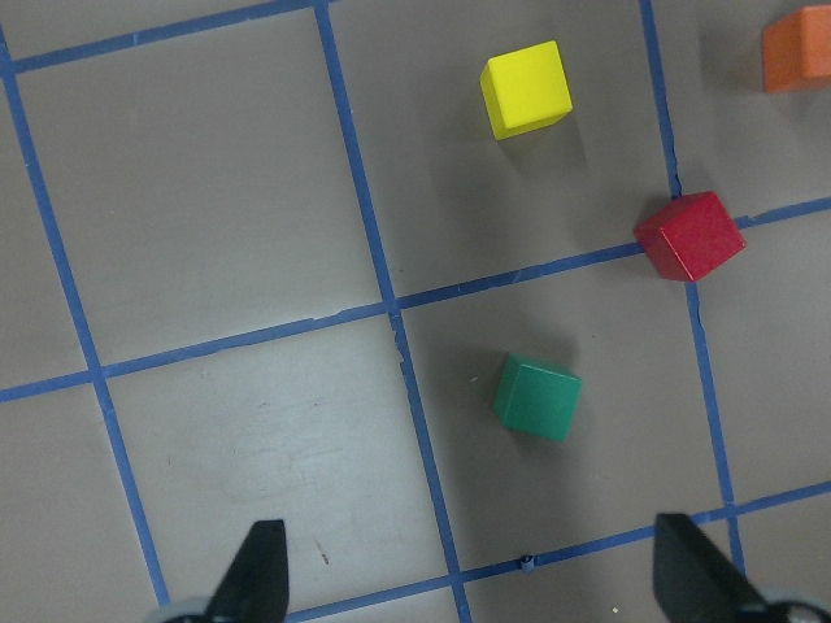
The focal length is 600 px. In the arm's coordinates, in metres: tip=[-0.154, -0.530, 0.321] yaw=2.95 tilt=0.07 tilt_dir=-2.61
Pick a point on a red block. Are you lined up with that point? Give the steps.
Red block: at (691, 236)
Where the gripper would land: (417, 357)
Gap right in the image ≈ 0.197 m
Gap up in the image ≈ 0.090 m
Image right, in the arm's axes = (cos(yaw), sin(yaw)) = (cos(2.95), sin(2.95)) = (-0.982, 0.190)
Image up, in the arm's axes = (-sin(yaw), cos(yaw)) = (-0.190, -0.982)
Move = gap right × image right + gap up × image up = 0.197 × (-0.982, 0.190) + 0.090 × (-0.190, -0.982) = (-0.211, -0.051) m
Goal = tip + move = (-0.154, -0.530) + (-0.211, -0.051) = (-0.365, -0.581) m
Length of the move = √((-0.211)² + (-0.051)²) = 0.217 m
Lined up (within 0.02 m)? 0.217 ≥ 0.02, so no
